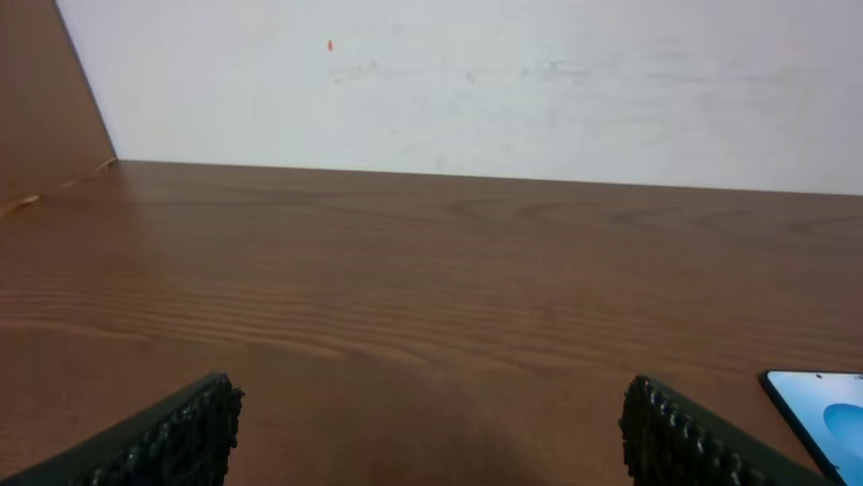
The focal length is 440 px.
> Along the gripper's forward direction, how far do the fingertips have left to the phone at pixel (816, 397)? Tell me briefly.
The axial distance from the jaws to the phone at pixel (816, 397) is 14.2 cm.
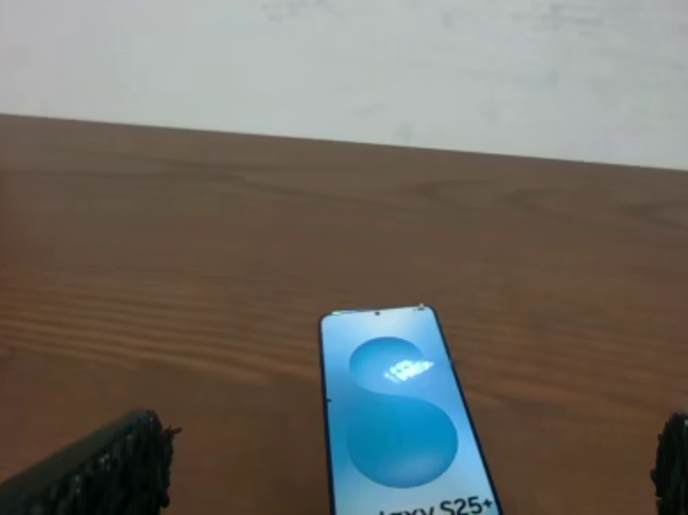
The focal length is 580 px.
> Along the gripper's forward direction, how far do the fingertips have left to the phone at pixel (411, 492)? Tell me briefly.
The axial distance from the jaws to the phone at pixel (411, 492) is 11.3 cm.
